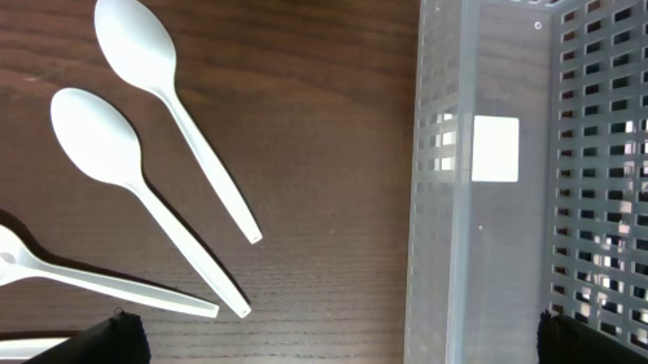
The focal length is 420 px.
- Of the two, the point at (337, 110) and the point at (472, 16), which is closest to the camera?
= point at (472, 16)
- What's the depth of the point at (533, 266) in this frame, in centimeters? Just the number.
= 29.9
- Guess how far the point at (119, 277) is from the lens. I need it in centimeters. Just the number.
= 25.0
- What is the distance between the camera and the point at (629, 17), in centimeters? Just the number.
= 24.3
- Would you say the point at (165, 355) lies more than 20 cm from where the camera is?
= yes
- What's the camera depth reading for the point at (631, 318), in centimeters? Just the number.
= 23.0
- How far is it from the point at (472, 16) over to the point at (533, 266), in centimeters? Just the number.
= 19.2
